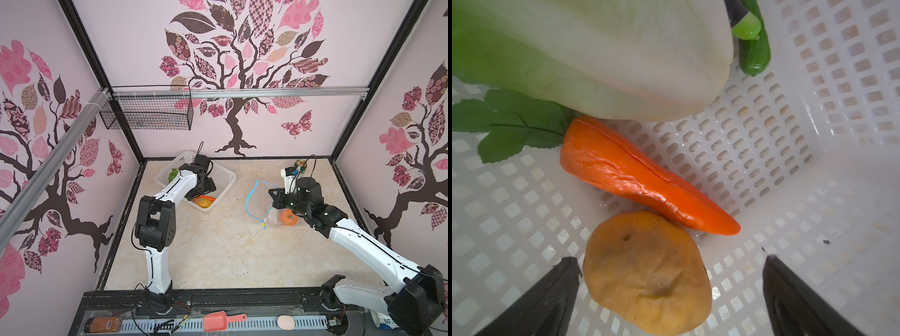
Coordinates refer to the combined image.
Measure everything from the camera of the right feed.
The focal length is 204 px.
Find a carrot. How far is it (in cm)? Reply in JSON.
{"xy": [644, 182], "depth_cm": 13.6}
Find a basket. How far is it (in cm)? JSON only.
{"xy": [847, 74], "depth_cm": 13.7}
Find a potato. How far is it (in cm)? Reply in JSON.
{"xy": [647, 274], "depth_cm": 11.7}
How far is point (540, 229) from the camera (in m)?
0.129
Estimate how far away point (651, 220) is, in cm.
13.5
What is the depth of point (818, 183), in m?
0.190
